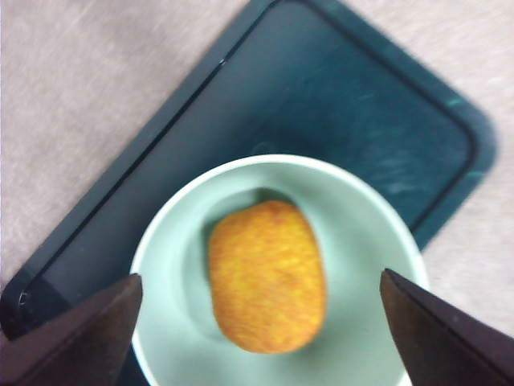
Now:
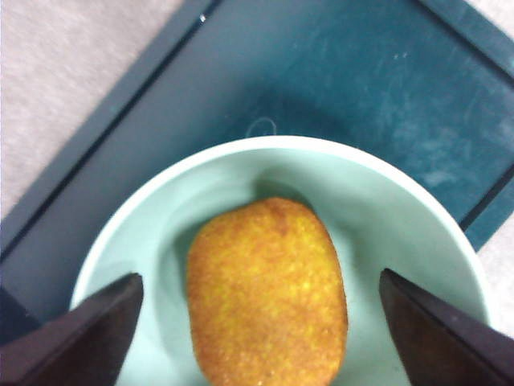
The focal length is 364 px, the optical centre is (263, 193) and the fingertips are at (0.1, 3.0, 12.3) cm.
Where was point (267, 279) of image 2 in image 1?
[266, 255]
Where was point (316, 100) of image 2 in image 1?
[303, 128]
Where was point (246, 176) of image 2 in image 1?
[251, 184]
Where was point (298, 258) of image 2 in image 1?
[289, 241]
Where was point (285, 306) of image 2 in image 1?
[280, 274]
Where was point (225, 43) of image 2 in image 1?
[234, 88]
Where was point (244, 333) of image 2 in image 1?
[250, 293]
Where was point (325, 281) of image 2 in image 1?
[308, 258]
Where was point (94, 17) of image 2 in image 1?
[134, 67]
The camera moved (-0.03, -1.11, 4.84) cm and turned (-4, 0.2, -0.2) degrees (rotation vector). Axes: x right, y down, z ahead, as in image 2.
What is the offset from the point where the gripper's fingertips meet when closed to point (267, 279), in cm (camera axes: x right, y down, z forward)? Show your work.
Match in image 1: (266, 255)
Lens distortion: small
With the camera's turn undone = (266, 255) rotated by (4, -0.2, 0.2) degrees = (265, 229)
Parallax in y = 229 - 279 = -50 px
Pixels from centre = 229 - 193 = 36 px
Depth = (focal length × move down - pixels from centre × move ahead) / parallax = (364 × (-1.11) - 36 × 4.84) / (-50) = (-404.04 - 174.24) / (-50) = -578.28 / (-50) = 11.6 cm
Right of the camera = (x - centre x) × depth / focal length = (267 - 263) × 11.6 / 364 = 0.1 cm
Down from the camera = (y - centre y) × depth / focal length = (279 - 193) × 11.6 / 364 = 2.7 cm
Offset = (right, down, depth) - fingertips = (0.1, 2.7, 11.6) - (0.1, 3.0, 12.3) = (0.0, -0.3, -0.7) cm
If I closed now, would that point be between the fingertips? yes
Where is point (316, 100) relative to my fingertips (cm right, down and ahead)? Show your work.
Match in image 1: (303, 128)
Lens distortion: small
With the camera's turn undone = (303, 128) rotated by (4, -0.2, 0.2) degrees = (303, 102)
Parallax in x = 303 - 316 = -13 px
Pixels from centre = 303 - 263 = 40 px
Depth = (focal length × move right - pixels from centre × move ahead) / parallax = (364 × (-0.03) - 40 × 4.84) / (-13) = (-10.92 - 193.6) / (-13) = -204.52 / (-13) = 15.7 cm
Right of the camera = (x - centre x) × depth / focal length = (316 - 263) × 15.7 / 364 = 2.3 cm
Down from the camera = (y - centre y) × depth / focal length = (100 - 193) × 15.7 / 364 = -4.0 cm
Offset = (right, down, depth) - fingertips = (2.3, -4.0, 15.7) - (0.1, 3.0, 12.3) = (2.2, -7.0, 3.4) cm
If I closed now, would that point be between the fingertips? no
